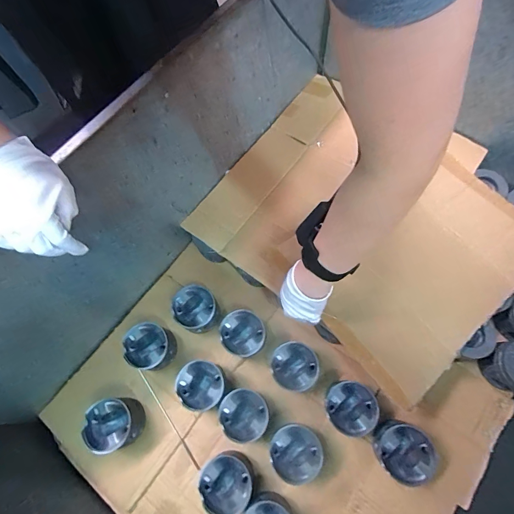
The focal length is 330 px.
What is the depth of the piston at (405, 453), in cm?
57.5
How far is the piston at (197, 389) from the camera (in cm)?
64.7
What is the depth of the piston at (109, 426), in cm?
62.6
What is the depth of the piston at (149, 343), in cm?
68.0
